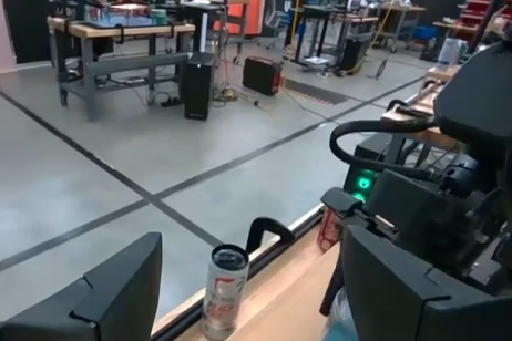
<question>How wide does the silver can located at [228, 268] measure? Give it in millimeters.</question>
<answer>About 51 mm.</answer>
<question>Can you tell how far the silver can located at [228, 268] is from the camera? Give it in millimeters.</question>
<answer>About 494 mm.</answer>
